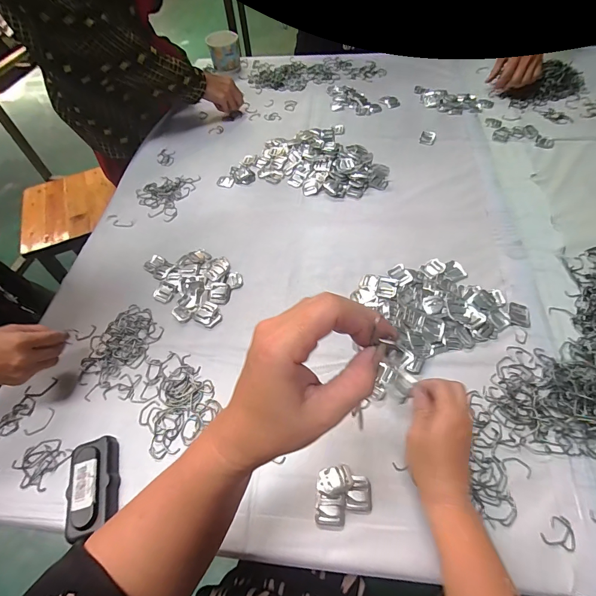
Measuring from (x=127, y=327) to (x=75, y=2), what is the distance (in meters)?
0.62

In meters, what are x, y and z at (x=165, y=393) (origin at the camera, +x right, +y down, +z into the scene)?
(-0.180, 0.130, 0.473)

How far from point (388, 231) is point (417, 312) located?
181 millimetres

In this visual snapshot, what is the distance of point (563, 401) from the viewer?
1.377 ft

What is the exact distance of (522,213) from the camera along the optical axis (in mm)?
614

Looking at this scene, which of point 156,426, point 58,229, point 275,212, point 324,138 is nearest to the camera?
point 156,426

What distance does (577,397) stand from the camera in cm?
41.7

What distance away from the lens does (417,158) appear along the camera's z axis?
74.1 centimetres

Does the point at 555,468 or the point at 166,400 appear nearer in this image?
the point at 555,468

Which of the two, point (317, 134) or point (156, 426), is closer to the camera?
point (156, 426)

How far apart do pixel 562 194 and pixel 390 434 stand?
56.2 centimetres

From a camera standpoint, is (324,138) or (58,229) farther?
(58,229)

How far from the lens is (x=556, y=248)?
57.0 centimetres

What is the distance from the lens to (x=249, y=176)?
0.74 metres

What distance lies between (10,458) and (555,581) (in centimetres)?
62.6

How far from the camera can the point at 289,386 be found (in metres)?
0.19

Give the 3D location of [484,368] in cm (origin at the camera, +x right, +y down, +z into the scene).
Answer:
(24.8, 9.3, 46.1)

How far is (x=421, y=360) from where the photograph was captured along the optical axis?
0.47m

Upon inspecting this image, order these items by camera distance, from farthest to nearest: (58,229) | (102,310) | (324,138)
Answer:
(58,229) > (324,138) > (102,310)

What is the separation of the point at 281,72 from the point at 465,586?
3.896ft

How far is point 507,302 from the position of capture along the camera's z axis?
1.672 ft

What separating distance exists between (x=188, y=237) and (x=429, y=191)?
46.8 cm

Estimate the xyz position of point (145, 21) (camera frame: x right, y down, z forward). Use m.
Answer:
(-0.365, -0.660, 0.831)
